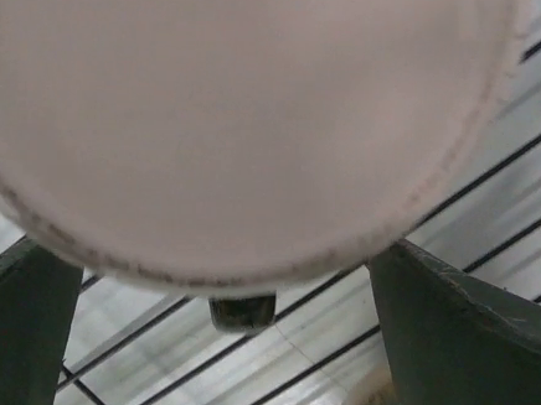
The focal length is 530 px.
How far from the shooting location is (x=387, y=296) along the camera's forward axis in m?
0.14

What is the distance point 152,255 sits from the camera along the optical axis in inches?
3.11

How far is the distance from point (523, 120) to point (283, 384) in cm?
14.1

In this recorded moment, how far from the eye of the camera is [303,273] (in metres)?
0.08

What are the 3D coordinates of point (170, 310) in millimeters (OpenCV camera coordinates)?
(-41, 43, 214)

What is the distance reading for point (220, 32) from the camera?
7.0cm

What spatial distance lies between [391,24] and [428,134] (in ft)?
0.05

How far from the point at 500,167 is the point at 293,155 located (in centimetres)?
15.5

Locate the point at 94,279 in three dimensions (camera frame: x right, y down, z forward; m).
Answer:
(-0.069, 0.030, 0.205)

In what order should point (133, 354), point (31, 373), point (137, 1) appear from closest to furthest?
point (137, 1) → point (31, 373) → point (133, 354)

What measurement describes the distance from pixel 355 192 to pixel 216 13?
3.1cm

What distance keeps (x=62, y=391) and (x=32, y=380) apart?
12.4 cm

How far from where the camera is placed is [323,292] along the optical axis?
0.22m

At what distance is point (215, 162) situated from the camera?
7.5cm

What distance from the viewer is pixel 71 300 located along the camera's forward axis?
0.14 meters

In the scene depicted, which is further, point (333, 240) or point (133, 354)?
point (133, 354)

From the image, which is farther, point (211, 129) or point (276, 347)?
point (276, 347)

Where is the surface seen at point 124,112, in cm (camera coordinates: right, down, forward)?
(-2.1, -1.3, 7.3)

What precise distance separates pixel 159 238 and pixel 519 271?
0.606ft

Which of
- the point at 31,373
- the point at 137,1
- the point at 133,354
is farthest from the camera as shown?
the point at 133,354

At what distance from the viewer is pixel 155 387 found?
226mm

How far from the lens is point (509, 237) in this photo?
0.22m

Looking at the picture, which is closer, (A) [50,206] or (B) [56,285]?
(A) [50,206]
